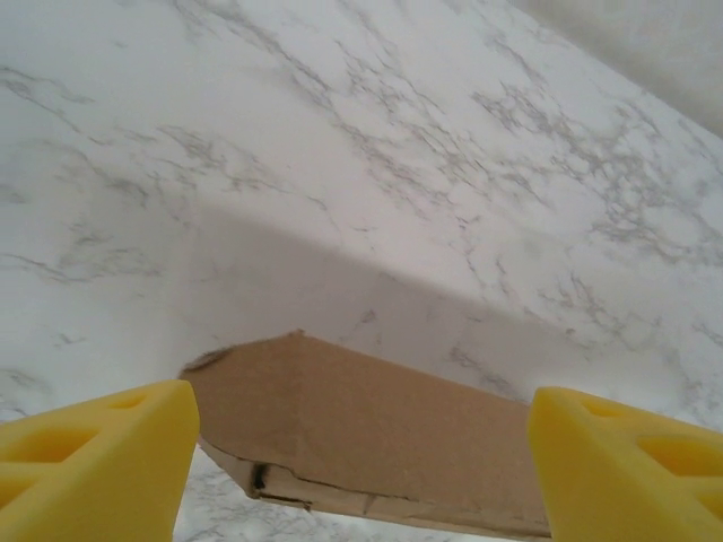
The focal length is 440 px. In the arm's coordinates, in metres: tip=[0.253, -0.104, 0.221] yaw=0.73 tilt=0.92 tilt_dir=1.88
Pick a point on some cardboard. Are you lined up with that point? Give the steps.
Cardboard: pixel (318, 426)
Where the gripper would land, going straight down: (296, 405)
Error right in the picture ≈ 0.007 m
Error up in the picture ≈ -0.006 m
Picture right, in the arm's axes = (cos(yaw), sin(yaw)) = (cos(0.73), sin(0.73)) = (0.745, 0.667)
Picture up, in the arm's axes = (-sin(yaw), cos(yaw)) = (-0.667, 0.745)
Move = error right × picture right + error up × picture up = 0.007 × (0.745, 0.667) + (-0.006) × (-0.667, 0.745) = (0.009, 0.000) m
New position = tip + move = (0.253, -0.104) + (0.009, 0.000) = (0.262, -0.104) m
Distance to move = √(0.009² + 0.000²) = 0.009 m
Lined up (within 0.02 m)? 0.009 < 0.02, so yes
